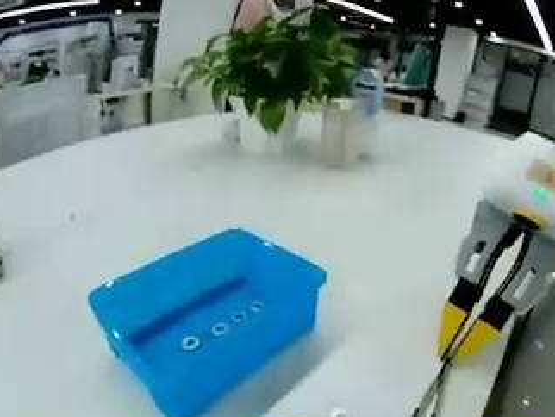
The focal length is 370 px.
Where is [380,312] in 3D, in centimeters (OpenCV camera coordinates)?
(9.5, 9.9, 32.3)

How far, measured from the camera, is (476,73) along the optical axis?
4.74 meters

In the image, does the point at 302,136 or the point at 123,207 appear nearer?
the point at 123,207

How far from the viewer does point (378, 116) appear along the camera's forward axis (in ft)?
2.69

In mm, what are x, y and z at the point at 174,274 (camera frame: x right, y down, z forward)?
(-95, 56, 318)

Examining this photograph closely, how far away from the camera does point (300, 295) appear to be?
0.898 feet

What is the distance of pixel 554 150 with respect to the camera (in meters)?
0.18

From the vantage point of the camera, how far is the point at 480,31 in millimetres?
4493

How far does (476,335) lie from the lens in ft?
0.78

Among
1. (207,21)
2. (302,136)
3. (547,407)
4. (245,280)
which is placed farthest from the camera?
(207,21)

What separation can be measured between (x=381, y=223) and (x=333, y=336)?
0.825 feet

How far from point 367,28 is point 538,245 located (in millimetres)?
5581

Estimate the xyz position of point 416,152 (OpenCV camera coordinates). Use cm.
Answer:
(37.2, -16.0, 93.8)

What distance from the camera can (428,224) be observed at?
1.659 feet

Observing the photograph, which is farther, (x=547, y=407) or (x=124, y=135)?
(x=124, y=135)

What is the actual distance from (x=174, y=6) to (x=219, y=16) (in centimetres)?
73.0

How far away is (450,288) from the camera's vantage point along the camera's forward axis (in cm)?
35.6

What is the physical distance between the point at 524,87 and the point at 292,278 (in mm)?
5683

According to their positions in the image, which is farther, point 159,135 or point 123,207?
point 159,135

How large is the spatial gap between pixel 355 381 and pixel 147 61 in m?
4.98

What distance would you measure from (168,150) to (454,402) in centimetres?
80.5

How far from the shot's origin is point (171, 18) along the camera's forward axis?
3.21 m

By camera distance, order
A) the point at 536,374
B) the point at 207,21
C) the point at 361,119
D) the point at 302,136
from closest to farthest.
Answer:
the point at 536,374
the point at 361,119
the point at 302,136
the point at 207,21
